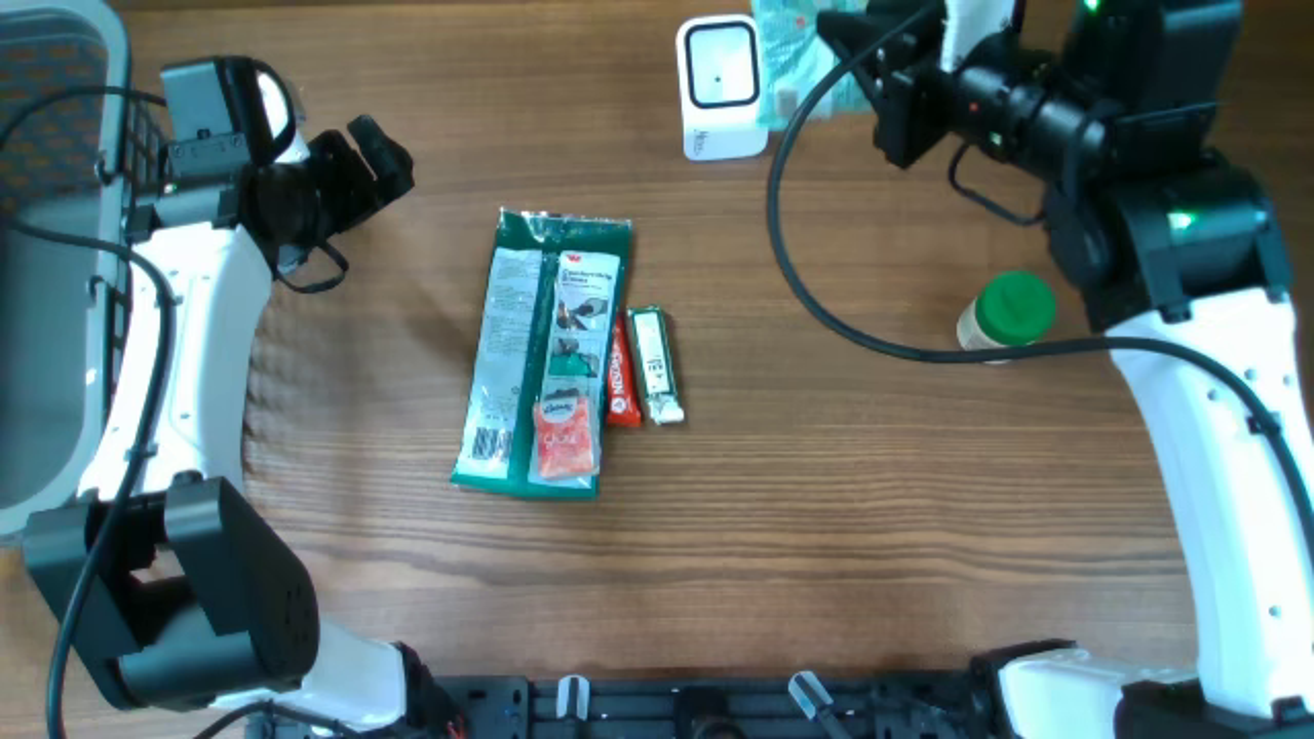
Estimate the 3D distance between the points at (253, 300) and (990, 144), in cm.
42.8
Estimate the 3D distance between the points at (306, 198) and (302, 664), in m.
0.345
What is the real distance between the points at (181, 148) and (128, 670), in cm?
32.6
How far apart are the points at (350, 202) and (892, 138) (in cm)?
41.7
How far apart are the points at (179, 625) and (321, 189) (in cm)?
35.4
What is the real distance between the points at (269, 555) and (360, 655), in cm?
20.1
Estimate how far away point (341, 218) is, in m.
0.730
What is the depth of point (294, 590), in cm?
48.2
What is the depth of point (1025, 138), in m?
0.489
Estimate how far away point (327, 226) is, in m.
0.716
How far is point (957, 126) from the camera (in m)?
0.520
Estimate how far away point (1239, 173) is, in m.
0.427
